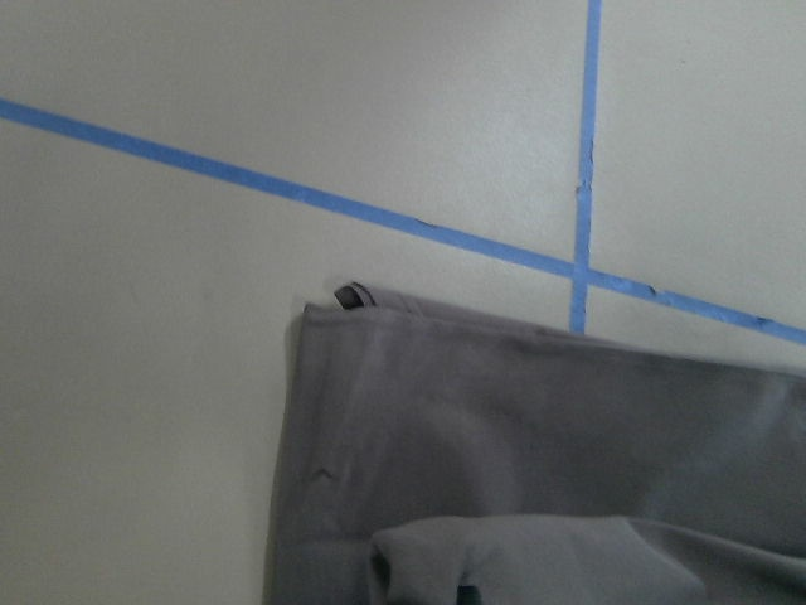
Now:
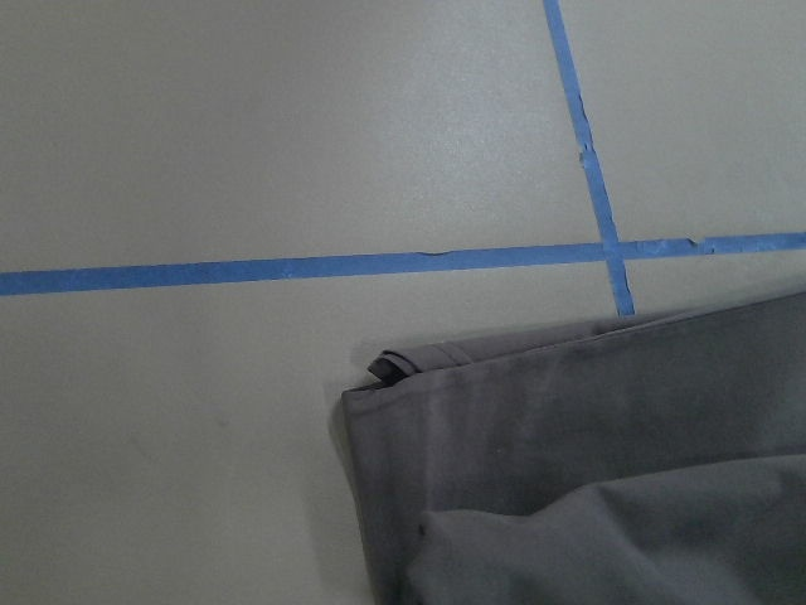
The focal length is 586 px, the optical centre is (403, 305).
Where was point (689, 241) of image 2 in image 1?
[651, 288]
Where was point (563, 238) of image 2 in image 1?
[539, 249]
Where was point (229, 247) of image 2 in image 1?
[258, 161]
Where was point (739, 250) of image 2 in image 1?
[693, 312]
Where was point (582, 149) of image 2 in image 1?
[581, 183]
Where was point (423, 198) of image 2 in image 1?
[431, 177]
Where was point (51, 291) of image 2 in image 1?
[105, 146]
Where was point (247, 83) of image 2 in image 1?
[318, 41]
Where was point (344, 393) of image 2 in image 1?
[308, 305]
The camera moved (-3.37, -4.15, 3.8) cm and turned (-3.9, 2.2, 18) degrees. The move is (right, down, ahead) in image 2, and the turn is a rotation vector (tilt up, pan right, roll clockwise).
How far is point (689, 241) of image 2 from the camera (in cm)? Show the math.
Match in image 1: (651, 288)
Lens distortion: small
Without the rotation = (651, 288) rotated by (3.9, -2.2, -18) degrees = (604, 177)
Disparity in x = 604 - 689 = -85 px
Pixels from centre = 604 - 403 = 201 px
Depth = (focal length × move right - pixels from centre × move ahead) / disparity = (586 × (-3.37) - 201 × 3.8) / (-85) = (-1974.82 - 763.8) / (-85) = -2738.62 / (-85) = 32.2 cm
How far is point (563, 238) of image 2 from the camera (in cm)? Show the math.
Match in image 1: (539, 249)
Lens distortion: small
Without the rotation = (539, 249) rotated by (3.9, -2.2, -18) degrees = (487, 174)
Disparity in x = 487 - 563 = -76 px
Pixels from centre = 487 - 403 = 84 px
Depth = (focal length × move right - pixels from centre × move ahead) / disparity = (586 × (-3.37) - 84 × 3.8) / (-76) = (-1974.82 - 319.2) / (-76) = -2294.02 / (-76) = 30.2 cm
